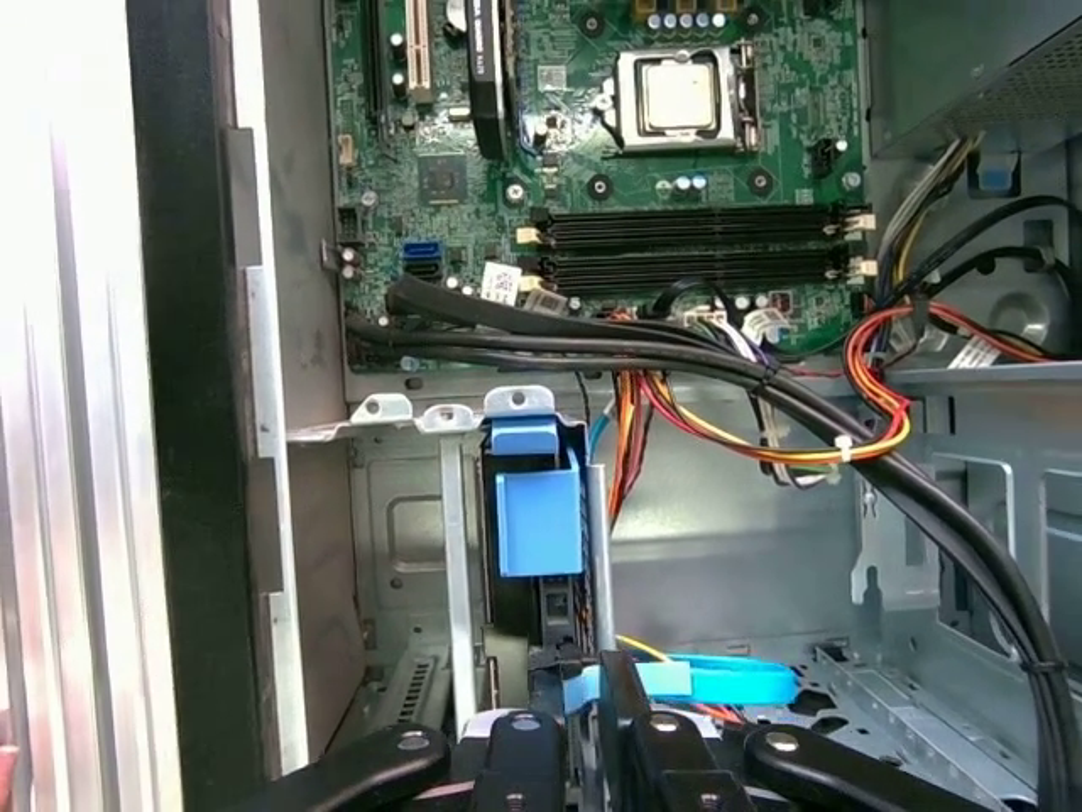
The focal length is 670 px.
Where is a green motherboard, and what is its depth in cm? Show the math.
Pixel: (415, 178)
Opposite edges: (334, 159), (861, 143)
Span in pixels = √((861 − 334)² + (159 − 143)²) = 527 px
True span ≈ 24.6 cm
Depth = focal length × true span / span in pixels = 670 × 24.6 / 527 = 31.3 cm
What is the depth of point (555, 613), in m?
0.18
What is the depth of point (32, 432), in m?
0.32
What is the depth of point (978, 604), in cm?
32.0
